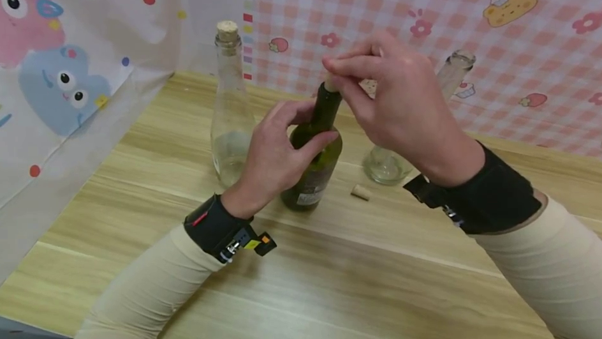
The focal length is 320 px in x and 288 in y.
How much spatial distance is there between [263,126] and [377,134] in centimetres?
13.9

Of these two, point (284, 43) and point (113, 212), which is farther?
point (284, 43)

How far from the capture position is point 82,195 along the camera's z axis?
0.536 metres

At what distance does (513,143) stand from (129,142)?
2.677 feet

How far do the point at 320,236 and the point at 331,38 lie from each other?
1.334 feet

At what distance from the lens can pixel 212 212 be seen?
365 millimetres

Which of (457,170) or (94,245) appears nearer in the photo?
(457,170)

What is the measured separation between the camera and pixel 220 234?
37.2 cm

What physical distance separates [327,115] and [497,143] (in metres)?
0.544

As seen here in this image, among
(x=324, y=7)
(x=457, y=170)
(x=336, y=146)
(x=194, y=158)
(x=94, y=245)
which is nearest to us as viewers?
(x=457, y=170)

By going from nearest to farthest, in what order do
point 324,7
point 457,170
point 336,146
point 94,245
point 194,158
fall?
point 457,170 < point 336,146 < point 94,245 < point 324,7 < point 194,158

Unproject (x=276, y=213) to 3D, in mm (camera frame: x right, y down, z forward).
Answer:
(-43, 85, 558)

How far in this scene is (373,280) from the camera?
51.8 centimetres

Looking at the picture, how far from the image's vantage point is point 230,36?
1.041 ft

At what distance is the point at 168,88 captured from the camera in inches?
27.74

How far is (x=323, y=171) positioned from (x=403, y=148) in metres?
0.197

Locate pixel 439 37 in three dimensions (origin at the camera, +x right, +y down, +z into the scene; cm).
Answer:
(24.2, -25.7, 55.6)

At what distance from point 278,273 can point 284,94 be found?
436 millimetres

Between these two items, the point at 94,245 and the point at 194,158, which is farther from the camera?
the point at 194,158

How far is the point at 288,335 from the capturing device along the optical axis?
1.525ft

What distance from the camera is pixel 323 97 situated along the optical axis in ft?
1.156

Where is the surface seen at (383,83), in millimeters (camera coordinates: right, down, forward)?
(68, -79, 262)

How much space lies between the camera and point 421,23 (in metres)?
0.534
